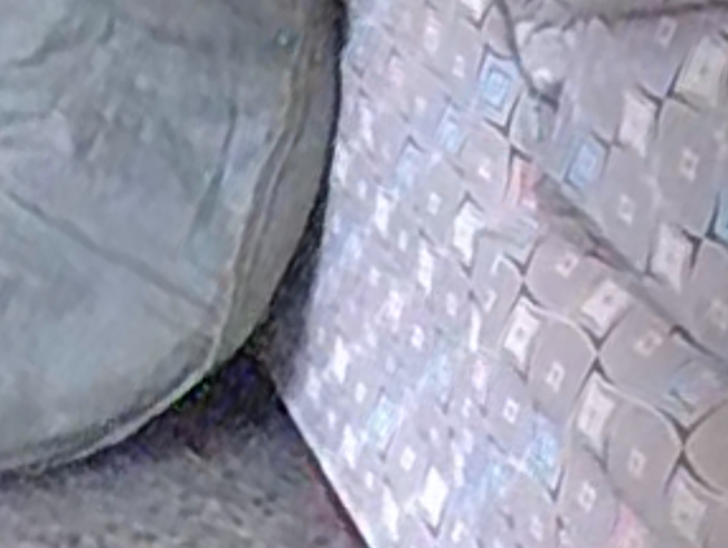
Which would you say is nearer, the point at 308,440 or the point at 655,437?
the point at 655,437

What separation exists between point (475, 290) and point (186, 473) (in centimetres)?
51.6

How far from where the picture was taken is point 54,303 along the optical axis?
1.318 meters

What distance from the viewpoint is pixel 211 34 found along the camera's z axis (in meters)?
1.267

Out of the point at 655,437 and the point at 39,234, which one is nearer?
the point at 655,437

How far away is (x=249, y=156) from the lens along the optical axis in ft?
4.301

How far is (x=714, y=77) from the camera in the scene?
0.751 meters

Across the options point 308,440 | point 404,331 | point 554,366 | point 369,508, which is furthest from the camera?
point 308,440

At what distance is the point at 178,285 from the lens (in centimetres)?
131.8

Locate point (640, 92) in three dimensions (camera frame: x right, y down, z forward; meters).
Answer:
(0.141, -0.092, 0.812)

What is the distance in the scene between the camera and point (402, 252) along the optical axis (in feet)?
3.837

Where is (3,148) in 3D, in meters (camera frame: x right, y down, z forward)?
(-0.313, -0.109, 1.341)

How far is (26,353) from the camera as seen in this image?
132.1cm

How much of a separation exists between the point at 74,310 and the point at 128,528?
0.674 ft

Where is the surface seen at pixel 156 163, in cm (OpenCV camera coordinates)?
(-17.6, -9.3, 131.2)

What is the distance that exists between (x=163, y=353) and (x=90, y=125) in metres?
0.203

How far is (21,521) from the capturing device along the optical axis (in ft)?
4.369

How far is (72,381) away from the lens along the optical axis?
4.341 ft

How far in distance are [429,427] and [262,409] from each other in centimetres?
35.6

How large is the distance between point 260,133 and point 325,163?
65 millimetres

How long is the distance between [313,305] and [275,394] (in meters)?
0.112

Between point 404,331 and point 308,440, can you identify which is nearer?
point 404,331

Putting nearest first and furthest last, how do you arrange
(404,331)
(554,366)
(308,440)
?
1. (554,366)
2. (404,331)
3. (308,440)
